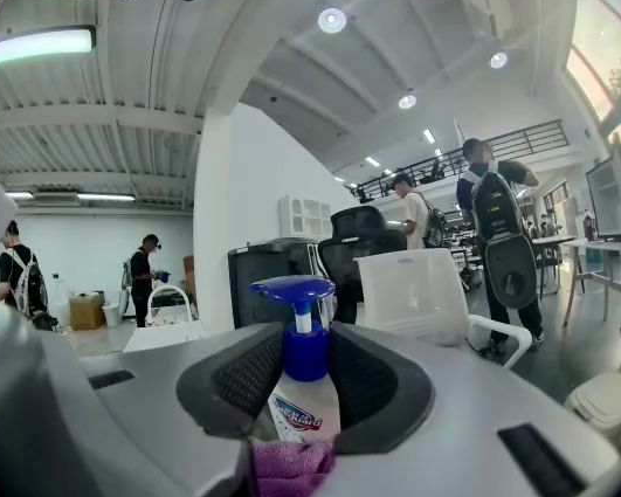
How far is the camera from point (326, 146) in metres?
6.434

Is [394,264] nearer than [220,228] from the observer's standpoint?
Yes

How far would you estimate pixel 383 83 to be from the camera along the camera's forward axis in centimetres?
390.0

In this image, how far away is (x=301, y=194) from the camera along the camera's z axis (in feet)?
9.692

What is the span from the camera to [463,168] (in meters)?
3.936

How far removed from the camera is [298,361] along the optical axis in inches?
3.75

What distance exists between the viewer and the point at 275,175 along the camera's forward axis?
8.675 ft

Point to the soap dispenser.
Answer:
(302, 416)

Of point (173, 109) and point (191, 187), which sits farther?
point (191, 187)

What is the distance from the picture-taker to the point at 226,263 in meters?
1.316

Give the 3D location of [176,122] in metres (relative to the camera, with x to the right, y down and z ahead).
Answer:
(-1.469, -1.360, 1.358)

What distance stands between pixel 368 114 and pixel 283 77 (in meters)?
3.243

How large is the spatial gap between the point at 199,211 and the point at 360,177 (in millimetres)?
7216

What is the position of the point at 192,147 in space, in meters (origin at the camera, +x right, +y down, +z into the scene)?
(-1.622, -1.364, 1.922)

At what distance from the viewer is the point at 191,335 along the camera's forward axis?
0.910m

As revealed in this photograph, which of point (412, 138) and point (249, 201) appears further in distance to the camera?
point (412, 138)

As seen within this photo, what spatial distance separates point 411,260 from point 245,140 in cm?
271.6

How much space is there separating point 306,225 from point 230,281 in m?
1.641
